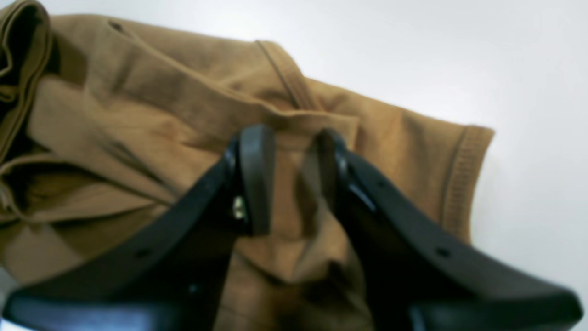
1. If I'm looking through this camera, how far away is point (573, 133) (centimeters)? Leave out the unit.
12.0
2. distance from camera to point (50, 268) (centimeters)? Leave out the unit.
12.6
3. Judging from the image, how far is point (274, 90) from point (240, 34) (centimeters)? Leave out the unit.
4.7
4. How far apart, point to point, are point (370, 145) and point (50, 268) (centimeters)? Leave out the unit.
17.1
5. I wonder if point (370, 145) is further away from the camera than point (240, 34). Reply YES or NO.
NO
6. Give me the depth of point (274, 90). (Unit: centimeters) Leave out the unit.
12.3
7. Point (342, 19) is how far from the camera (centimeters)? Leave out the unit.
13.8
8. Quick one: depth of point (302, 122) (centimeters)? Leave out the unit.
11.6
